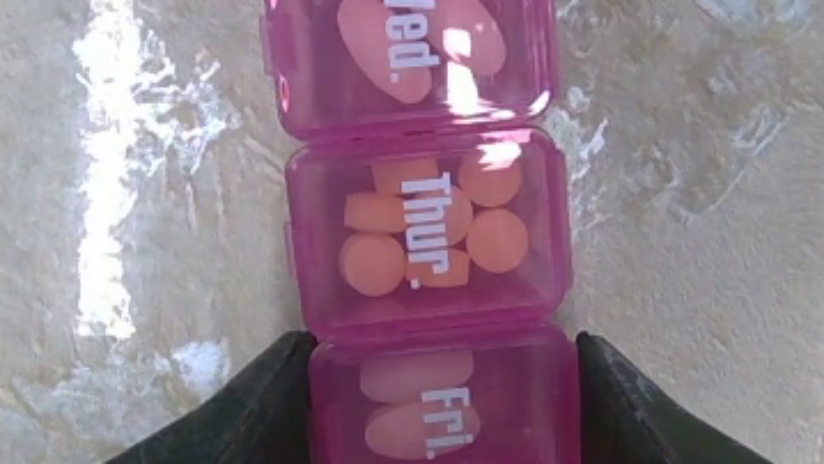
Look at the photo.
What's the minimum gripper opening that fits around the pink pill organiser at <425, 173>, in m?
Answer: My estimate is 0.027 meters.
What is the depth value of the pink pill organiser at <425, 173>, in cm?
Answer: The depth is 12.8 centimeters.
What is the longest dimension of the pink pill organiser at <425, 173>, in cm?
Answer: 4.0 centimeters end to end.
